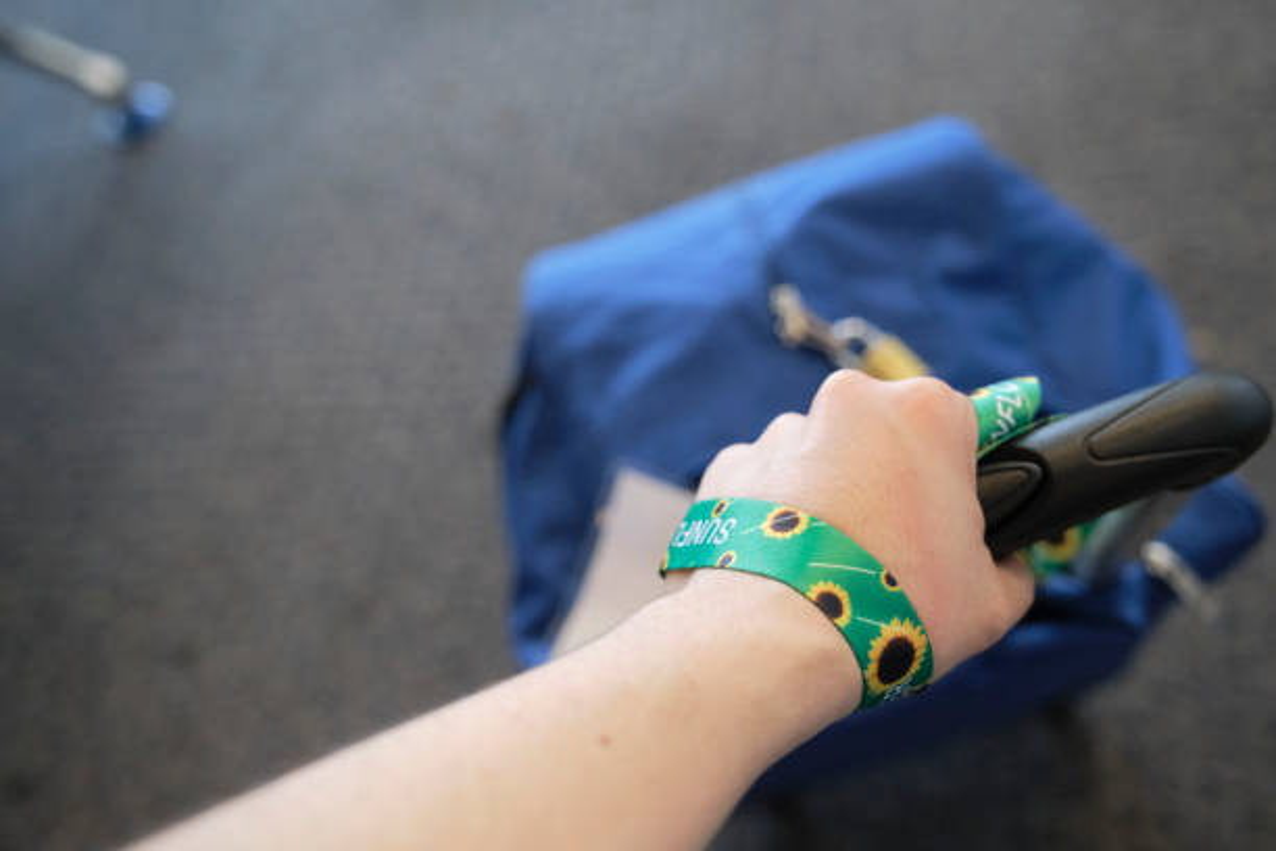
**To grasp the black handle grip at pixel [1118, 455], what opening width is needed?
[A] 10 centimeters
[B] 3 centimeters
[C] 6 centimeters**
[B]

**I'd like the distance from the camera to the black handle grip at pixel [1118, 455].
[A] 46 centimeters
[B] 30 centimeters**
[B]

